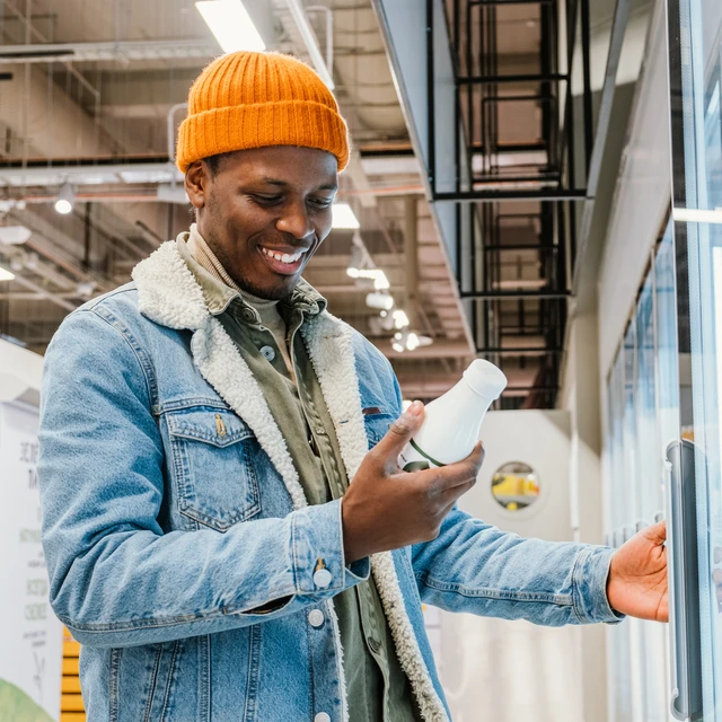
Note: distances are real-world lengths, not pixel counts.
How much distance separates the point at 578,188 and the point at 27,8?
15.3 ft

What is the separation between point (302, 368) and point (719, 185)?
62 cm

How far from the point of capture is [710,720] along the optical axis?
1217mm

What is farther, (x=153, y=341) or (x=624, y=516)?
(x=624, y=516)

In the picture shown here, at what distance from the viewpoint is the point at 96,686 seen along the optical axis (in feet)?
4.22

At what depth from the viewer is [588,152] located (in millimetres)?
4059

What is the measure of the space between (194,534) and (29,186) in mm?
9932

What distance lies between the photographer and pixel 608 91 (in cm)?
343

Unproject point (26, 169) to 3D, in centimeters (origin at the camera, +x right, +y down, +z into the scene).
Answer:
(-262, -150, 836)

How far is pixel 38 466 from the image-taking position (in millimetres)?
1228

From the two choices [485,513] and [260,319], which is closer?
[260,319]

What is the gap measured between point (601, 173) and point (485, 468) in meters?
3.23

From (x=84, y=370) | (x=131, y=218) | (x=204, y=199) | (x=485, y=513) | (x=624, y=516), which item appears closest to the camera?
(x=84, y=370)

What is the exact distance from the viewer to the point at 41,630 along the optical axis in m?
5.25

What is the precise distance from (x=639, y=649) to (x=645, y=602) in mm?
3365

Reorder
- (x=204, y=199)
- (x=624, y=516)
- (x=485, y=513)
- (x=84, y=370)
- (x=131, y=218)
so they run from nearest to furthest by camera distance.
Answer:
(x=84, y=370)
(x=204, y=199)
(x=624, y=516)
(x=485, y=513)
(x=131, y=218)

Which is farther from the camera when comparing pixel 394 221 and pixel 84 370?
pixel 394 221

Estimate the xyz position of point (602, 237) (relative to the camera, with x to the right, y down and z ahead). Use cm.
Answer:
(145, -74, 641)

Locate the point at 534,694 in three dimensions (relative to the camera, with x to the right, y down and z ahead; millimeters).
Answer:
(1165, 2244, 7188)

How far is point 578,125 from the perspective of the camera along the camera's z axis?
4691 mm

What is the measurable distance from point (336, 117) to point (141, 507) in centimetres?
63

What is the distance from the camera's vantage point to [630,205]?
455 cm

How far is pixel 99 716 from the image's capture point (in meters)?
1.27
